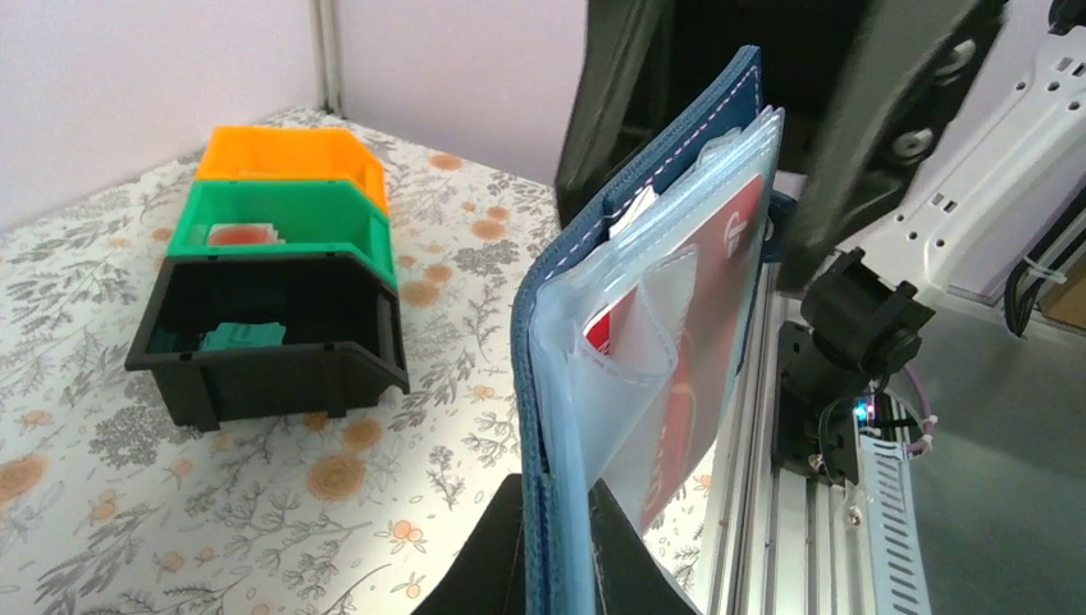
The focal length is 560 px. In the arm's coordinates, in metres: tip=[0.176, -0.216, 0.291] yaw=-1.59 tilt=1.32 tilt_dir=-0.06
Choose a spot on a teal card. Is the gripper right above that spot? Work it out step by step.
Teal card: at (243, 335)
Spot straight below the gripper: below the picture
Offset right in the picture ≈ -0.226 m
Offset up in the picture ≈ 0.288 m
Picture right, in the arm's axes = (cos(yaw), sin(yaw)) = (cos(-1.59), sin(-1.59)) = (-0.019, -1.000)
Picture up, in the arm's axes = (-sin(yaw), cos(yaw)) = (1.000, -0.019)
Move = offset right × picture right + offset up × picture up = -0.226 × (-0.019, -1.000) + 0.288 × (1.000, -0.019) = (0.292, 0.221) m
Goal = tip + move = (0.176, -0.216) + (0.292, 0.221) = (0.468, 0.005) m
Distance to move = √(0.292² + 0.221²) = 0.366 m
Lined up (within 0.02 m)? 0.366 ≥ 0.02, so no
